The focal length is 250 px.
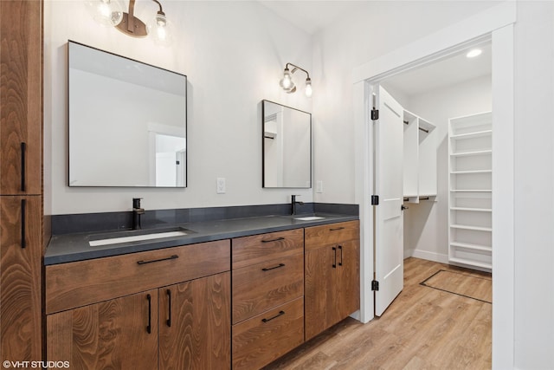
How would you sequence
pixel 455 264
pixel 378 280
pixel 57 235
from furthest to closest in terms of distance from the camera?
1. pixel 455 264
2. pixel 378 280
3. pixel 57 235

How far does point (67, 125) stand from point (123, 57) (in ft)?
1.71

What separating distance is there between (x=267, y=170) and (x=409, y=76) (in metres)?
2.61

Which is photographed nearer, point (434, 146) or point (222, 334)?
point (222, 334)

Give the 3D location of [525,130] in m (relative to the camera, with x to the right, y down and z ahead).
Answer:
(1.37, -0.30, 1.39)

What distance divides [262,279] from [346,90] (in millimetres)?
1803

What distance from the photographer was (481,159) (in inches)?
138

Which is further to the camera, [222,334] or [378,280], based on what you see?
[378,280]

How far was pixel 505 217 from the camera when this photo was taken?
144 cm

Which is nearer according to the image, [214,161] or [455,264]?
[214,161]

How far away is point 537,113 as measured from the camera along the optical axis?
1.35 metres

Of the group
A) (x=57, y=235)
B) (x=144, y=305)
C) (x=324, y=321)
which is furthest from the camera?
(x=324, y=321)

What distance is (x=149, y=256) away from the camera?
1.10 metres

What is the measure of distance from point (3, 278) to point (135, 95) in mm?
1147

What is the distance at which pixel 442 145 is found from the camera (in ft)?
12.6

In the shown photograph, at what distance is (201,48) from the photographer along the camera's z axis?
1.87 m

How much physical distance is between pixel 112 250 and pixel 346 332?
1.83m

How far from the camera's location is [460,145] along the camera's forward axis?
3.72 metres

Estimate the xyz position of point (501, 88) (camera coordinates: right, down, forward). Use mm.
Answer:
(1300, -556, 1454)

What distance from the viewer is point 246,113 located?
2115 millimetres

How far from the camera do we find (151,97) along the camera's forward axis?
1.64 meters

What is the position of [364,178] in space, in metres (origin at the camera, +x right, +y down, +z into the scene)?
(0.76, -0.06, 2.17)

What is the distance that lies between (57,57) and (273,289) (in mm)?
1784
